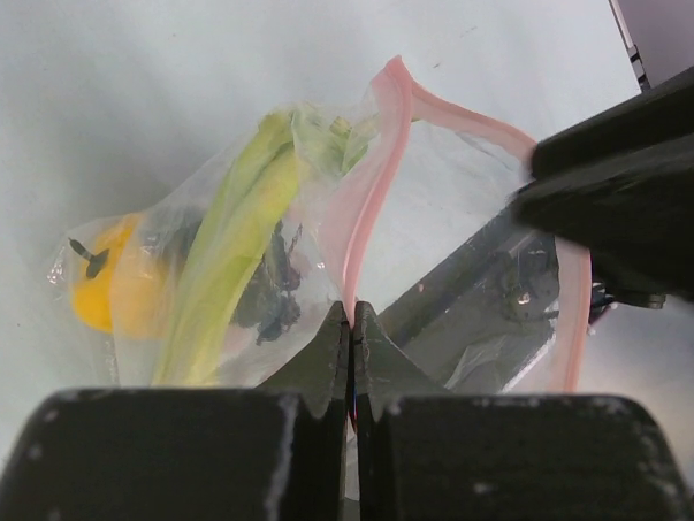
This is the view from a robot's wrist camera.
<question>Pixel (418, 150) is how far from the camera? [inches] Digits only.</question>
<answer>16.9</answer>
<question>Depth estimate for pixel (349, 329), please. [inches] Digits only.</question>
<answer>4.7</answer>
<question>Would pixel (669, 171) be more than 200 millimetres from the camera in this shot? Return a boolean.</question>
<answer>False</answer>
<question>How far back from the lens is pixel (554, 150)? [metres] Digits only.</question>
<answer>0.148</answer>
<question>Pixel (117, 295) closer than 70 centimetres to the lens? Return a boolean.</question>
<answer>True</answer>
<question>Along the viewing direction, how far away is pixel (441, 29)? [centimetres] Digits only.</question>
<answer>43.3</answer>
